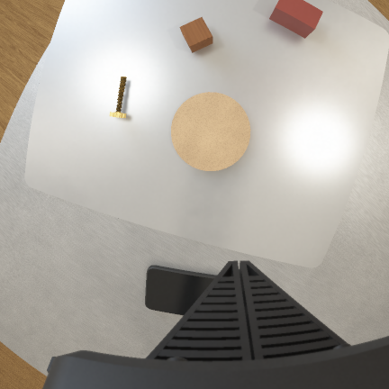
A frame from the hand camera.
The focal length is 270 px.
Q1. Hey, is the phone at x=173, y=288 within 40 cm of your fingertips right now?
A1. Yep.

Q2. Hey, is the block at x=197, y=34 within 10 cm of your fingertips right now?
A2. Nope.

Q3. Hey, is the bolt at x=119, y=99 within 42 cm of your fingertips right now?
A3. Yep.

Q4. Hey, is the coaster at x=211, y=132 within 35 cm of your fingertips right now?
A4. Yep.

